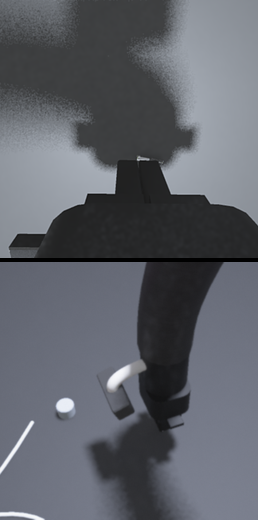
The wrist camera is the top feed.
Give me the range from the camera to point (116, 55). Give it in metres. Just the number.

0.118

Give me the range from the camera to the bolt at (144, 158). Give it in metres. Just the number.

0.139

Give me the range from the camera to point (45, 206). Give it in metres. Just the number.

0.155

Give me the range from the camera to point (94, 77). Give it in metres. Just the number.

0.122

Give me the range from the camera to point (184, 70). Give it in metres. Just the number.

0.122

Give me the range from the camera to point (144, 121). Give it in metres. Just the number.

0.133

